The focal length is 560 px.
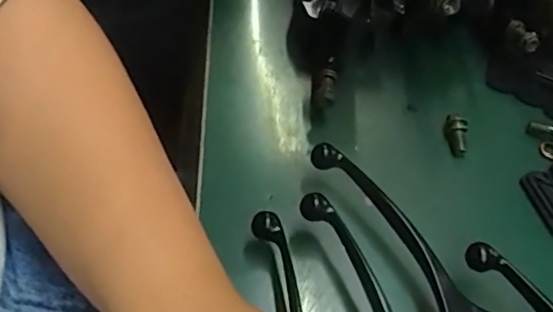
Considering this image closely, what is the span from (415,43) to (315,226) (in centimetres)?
19.3

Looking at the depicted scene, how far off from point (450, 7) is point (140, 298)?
0.848 ft

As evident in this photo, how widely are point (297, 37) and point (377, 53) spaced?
6.5cm

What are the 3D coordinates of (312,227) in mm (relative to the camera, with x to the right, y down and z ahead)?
(22, 41, 327)

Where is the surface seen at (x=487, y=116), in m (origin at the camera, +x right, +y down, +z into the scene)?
(0.158, -0.030, 0.407)

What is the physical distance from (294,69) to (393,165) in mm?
103

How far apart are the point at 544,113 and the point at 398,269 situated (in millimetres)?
184

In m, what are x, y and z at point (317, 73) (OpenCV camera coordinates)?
(0.029, -0.056, 0.380)

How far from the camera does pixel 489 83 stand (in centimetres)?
42.2

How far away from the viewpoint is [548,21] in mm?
416

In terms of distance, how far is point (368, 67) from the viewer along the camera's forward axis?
1.392 feet

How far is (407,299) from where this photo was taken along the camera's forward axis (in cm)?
31.3

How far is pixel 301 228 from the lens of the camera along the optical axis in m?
0.33

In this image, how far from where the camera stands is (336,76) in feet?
1.24

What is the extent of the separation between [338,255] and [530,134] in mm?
179

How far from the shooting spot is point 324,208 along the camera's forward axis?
311 mm

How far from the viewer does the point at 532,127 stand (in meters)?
0.39

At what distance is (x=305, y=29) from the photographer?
410 millimetres
